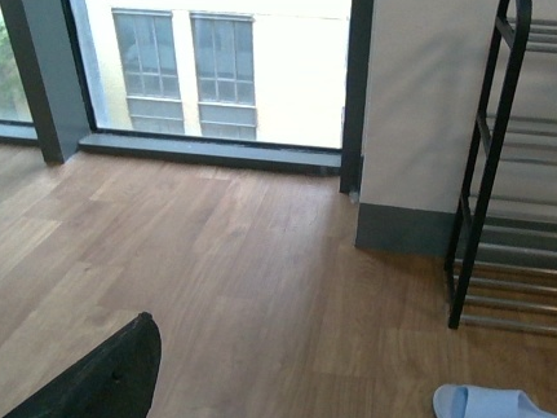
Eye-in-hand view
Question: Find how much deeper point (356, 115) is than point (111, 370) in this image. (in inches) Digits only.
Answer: 39.7

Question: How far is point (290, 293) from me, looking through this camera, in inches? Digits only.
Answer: 36.6

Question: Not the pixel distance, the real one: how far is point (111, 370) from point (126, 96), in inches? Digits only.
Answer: 57.8

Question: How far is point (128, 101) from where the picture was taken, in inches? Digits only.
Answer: 57.7

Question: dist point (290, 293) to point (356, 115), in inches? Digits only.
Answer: 16.1

